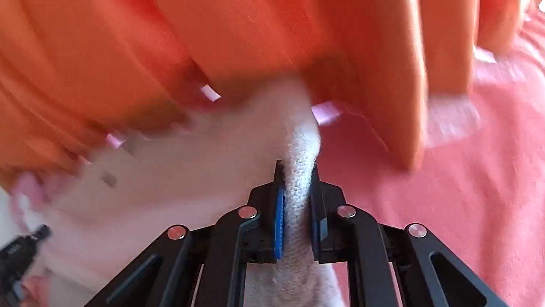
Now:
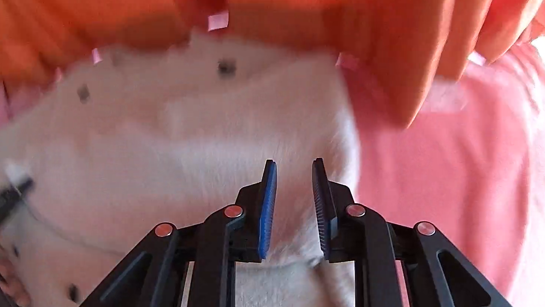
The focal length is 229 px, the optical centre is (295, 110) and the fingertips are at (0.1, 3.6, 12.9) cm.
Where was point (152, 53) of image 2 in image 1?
[159, 131]
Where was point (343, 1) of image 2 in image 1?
[317, 49]
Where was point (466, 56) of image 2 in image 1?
[469, 60]
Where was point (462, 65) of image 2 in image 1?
[467, 73]
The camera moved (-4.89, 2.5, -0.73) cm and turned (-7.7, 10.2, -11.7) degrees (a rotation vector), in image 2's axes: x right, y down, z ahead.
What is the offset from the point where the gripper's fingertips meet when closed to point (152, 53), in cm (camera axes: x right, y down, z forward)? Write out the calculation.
Match in image 1: (159, 131)
Lens distortion: significant, but it mostly cancels in the depth
Without the rotation = (159, 131) rotated by (7.7, -10.2, 11.7) degrees = (97, 64)
Shift in x = 97 - 152 = -55 px
Pixels from centre = 97 - 295 = -198 px
Depth = (focal length · move right - pixels from centre · move ahead) / shift = (229 · (-4.89) - (-198) · (-0.73)) / (-55) = (-1119.81 - 144.54) / (-55) = -1264.35 / (-55) = 23.0 cm
Right of the camera ≈ -17.1 cm
Down from the camera ≈ -6.8 cm
From the fingertips = (right, down, depth) - fingertips = (-17.1, -6.8, 23.0) - (0.1, 3.6, 12.9) = (-17.2, -10.4, 10.1) cm
Would the fingertips close on that exact spot? no
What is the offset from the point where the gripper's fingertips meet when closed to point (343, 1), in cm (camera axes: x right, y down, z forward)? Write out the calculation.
Match in image 1: (317, 49)
Lens distortion: too large to triangulate
Estimated depth ≈ 18.9 cm
Right of the camera ≈ 4.4 cm
Down from the camera ≈ -9.9 cm
From the fingertips = (right, down, depth) - fingertips = (4.4, -9.9, 18.9) - (0.1, 3.6, 12.9) = (4.3, -13.5, 6.0) cm
Would the fingertips close on that exact spot? no
